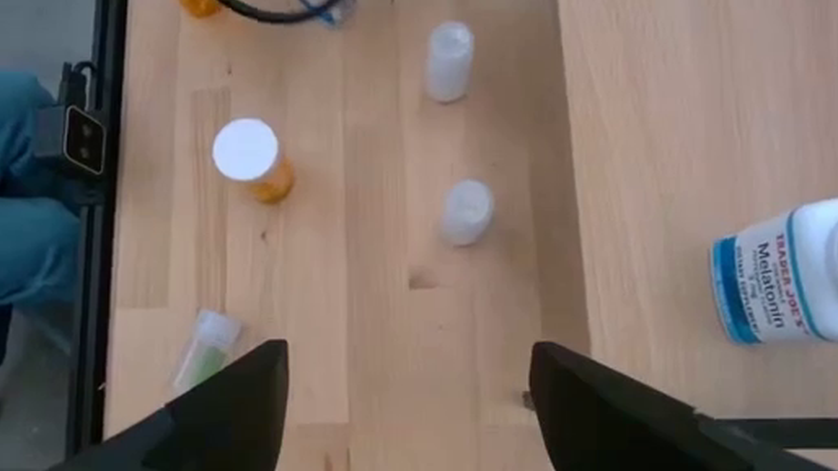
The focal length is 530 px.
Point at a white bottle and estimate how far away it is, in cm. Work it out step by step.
Position in the image: (798, 268)
Edge pixels: (796, 208), (798, 339)
Size in pixels = sqrt((798 - 796)**2 + (339 - 208)**2) = 131 px
True size ~ 4.8 cm
Depth = focal length * true size / size in pixels = 530 * 4.8 / 131 = 19.4 cm
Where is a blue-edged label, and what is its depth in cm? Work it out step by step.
Position in the image: (755, 268)
Edge pixels: (746, 230), (774, 341)
Size in pixels = sqrt((774 - 746)**2 + (341 - 230)**2) = 114 px
True size ~ 4.5 cm
Depth = focal length * true size / size in pixels = 530 * 4.5 / 114 = 20.9 cm
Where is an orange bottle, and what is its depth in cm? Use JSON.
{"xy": [207, 7], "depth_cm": 44.3}
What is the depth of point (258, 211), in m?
0.419
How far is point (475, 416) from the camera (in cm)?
37.9
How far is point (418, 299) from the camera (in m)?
0.396
